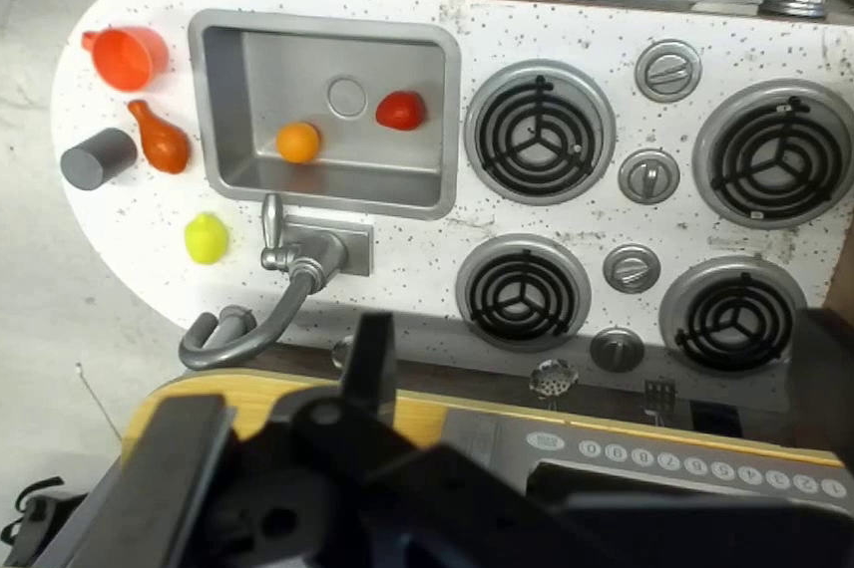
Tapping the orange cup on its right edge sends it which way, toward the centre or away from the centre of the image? away from the centre
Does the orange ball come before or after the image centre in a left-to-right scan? before
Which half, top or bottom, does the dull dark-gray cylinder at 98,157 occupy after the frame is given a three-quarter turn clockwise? bottom
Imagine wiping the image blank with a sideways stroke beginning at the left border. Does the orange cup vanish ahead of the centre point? yes
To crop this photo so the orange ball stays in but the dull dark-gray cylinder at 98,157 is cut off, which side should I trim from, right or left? left
